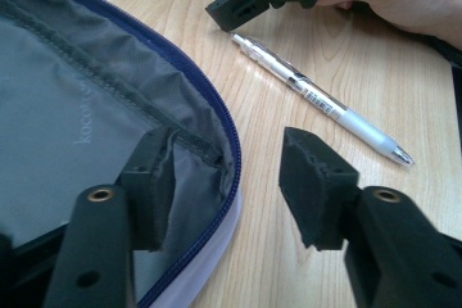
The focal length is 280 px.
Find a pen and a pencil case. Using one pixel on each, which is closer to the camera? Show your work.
Pen: at (338, 112), depth ≈ 18.3 cm
Pencil case: at (63, 80), depth ≈ 15.8 cm
Compare the depths: 15.8 < 18.3
Closer to the camera: pencil case
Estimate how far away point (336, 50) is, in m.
0.221
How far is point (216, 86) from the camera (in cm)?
18.9
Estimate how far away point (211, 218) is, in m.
0.136
